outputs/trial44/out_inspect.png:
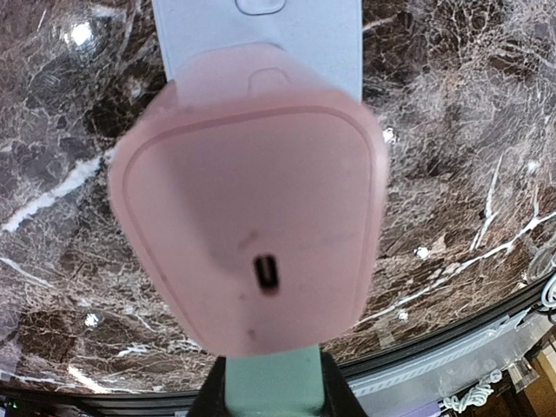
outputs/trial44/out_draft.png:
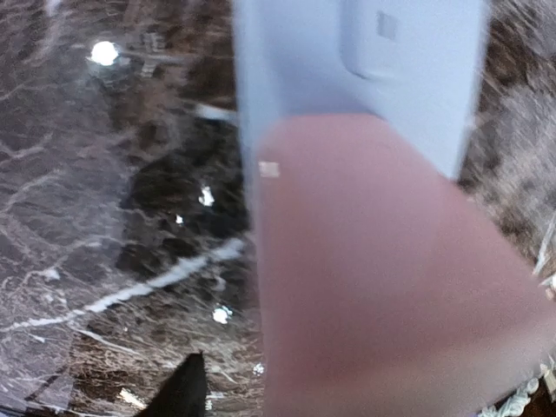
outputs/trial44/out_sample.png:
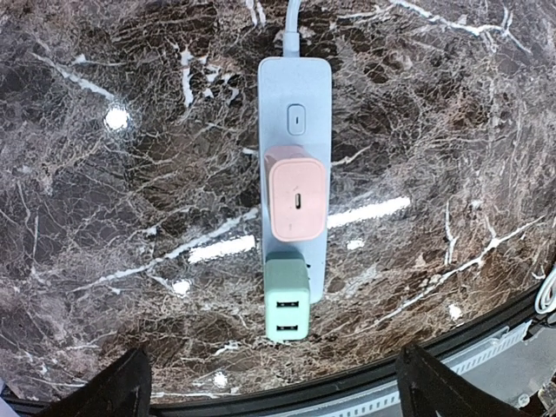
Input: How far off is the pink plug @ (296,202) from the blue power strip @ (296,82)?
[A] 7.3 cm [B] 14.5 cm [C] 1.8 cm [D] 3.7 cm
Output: A
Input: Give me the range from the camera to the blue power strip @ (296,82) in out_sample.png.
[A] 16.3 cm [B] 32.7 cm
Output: A
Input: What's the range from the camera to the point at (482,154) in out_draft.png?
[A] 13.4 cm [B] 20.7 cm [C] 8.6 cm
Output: C
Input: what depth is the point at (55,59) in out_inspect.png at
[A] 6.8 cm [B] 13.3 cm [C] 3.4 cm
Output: A
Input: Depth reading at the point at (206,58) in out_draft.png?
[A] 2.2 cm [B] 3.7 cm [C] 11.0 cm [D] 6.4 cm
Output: D
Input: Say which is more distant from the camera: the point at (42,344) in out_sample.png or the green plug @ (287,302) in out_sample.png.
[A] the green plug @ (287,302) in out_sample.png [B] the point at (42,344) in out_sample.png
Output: B
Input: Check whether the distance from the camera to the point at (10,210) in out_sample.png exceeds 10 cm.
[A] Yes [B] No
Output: A
